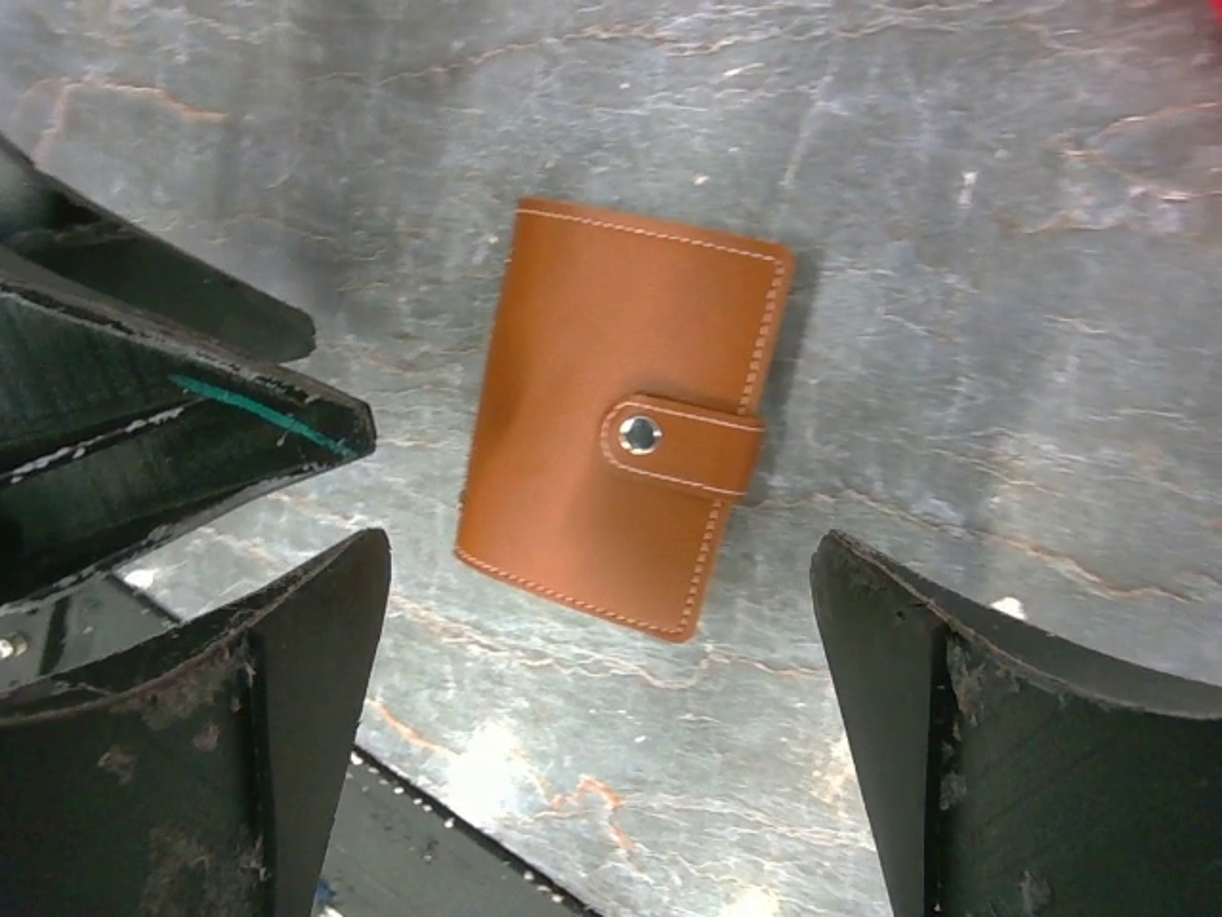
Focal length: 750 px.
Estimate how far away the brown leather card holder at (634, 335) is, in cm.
19.7
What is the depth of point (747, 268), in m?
0.182
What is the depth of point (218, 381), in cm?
14.5
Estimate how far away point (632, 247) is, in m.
0.189
